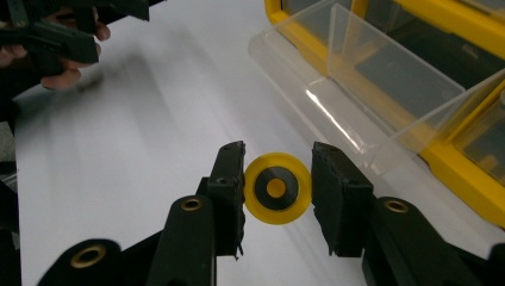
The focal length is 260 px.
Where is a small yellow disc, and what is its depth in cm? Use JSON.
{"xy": [278, 187], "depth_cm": 8.8}
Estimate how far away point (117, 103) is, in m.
0.324
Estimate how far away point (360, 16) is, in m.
0.217
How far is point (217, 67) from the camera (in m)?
0.329
